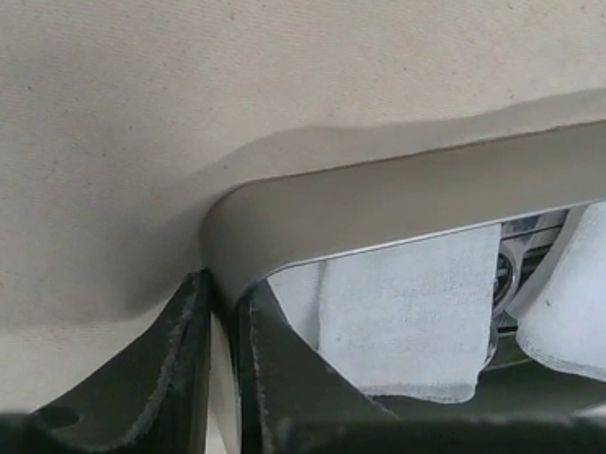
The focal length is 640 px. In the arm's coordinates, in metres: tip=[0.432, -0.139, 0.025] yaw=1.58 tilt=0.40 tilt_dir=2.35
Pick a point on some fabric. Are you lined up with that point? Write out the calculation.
Fabric: at (46, 12)
Spot straight below the gripper: (220, 253)
Offset right in the picture ≈ -0.031 m
Offset up in the picture ≈ 0.063 m
Picture right, in the arm's axes = (cos(yaw), sin(yaw)) = (cos(1.58), sin(1.58)) = (-0.009, 1.000)
Picture up, in the arm's axes = (-sin(yaw), cos(yaw)) = (-1.000, -0.009)
Move = offset right · picture right + offset up · picture up = -0.031 · (-0.009, 1.000) + 0.063 · (-1.000, -0.009) = (-0.063, -0.032) m
Target = tip + move = (0.432, -0.139) + (-0.063, -0.032) = (0.369, -0.171) m
Length of the move = √((-0.063)² + (-0.032)²) = 0.071 m
Lined up (within 0.02 m)? 0.071 ≥ 0.02, so no
